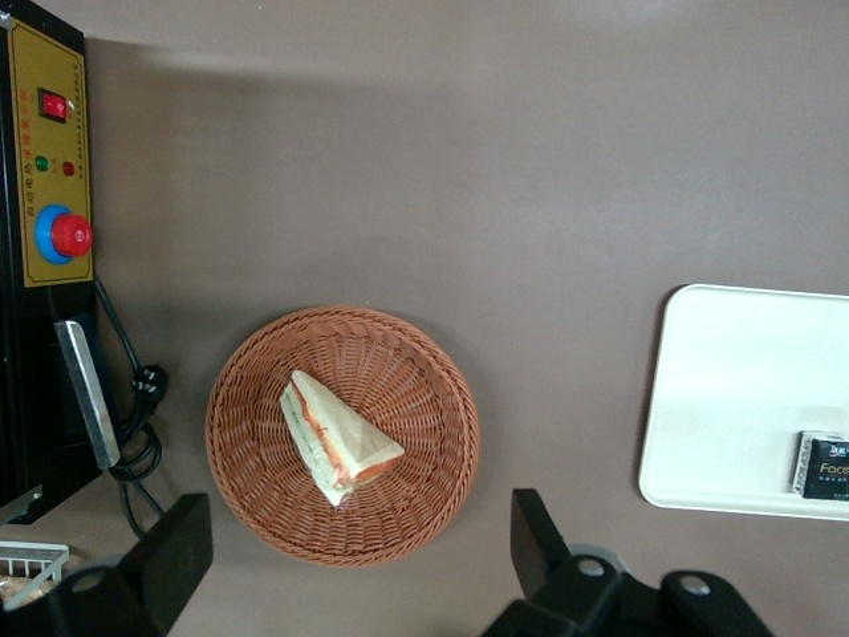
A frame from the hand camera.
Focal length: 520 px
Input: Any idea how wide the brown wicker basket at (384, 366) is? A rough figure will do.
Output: 29 centimetres
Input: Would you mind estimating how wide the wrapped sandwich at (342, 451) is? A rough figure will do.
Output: 7 centimetres
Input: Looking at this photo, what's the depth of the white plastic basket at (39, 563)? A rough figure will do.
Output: 60 centimetres
